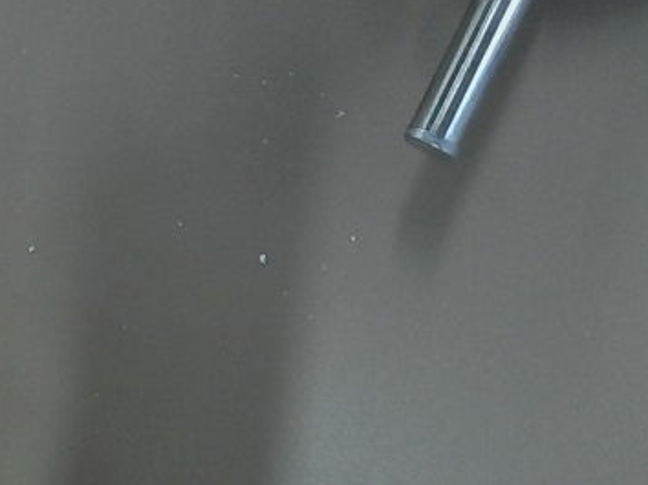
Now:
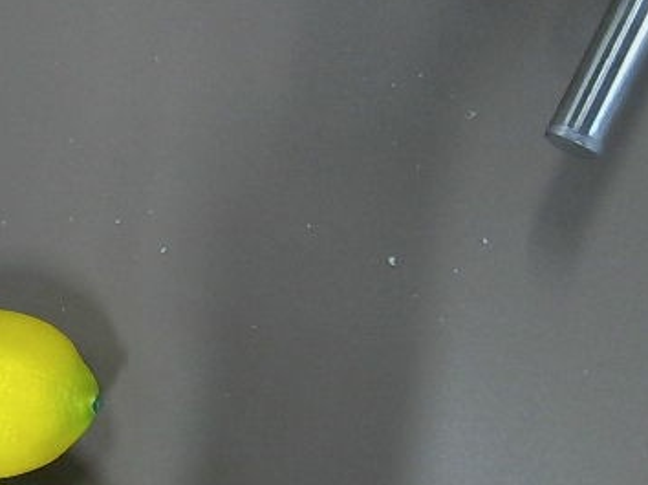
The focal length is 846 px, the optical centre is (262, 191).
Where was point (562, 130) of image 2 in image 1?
[420, 133]
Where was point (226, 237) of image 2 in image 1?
[96, 235]
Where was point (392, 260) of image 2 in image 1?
[263, 258]
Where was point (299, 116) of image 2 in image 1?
[170, 112]
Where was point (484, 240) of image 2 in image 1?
[352, 238]
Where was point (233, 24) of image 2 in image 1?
[103, 18]
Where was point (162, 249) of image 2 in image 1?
[30, 248]
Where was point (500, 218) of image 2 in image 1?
[367, 216]
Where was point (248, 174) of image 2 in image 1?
[118, 171]
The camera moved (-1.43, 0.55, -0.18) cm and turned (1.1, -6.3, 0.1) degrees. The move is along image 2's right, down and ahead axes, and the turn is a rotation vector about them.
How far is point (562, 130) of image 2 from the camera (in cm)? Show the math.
Match in image 1: (420, 133)
Lens distortion: small
Without the rotation = (420, 133) rotated by (-1.1, 6.3, -0.1) degrees = (518, 148)
Disparity in x = 518 − 562 = -44 px
Pixels from centre = 518 − 262 = 256 px
Depth = (focal length × move right − pixels from centre × move ahead) / disparity = (846 × (-1.43) − 256 × (-0.18)) / (-44) = (-1209.78 − (-46.08)) / (-44) = -1163.7 / (-44) = 26.4 cm
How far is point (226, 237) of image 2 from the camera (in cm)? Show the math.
Match in image 1: (96, 235)
Lens distortion: small
Without the rotation = (96, 235) rotated by (-1.1, 6.3, -0.1) degrees = (191, 251)
Disparity in x = 191 − 226 = -35 px
Pixels from centre = 191 − 262 = -71 px
Depth = (focal length × move right − pixels from centre × move ahead) / disparity = (846 × (-1.43) − (-71) × (-0.18)) / (-35) = (-1209.78 − 12.78) / (-35) = -1222.56 / (-35) = 34.9 cm
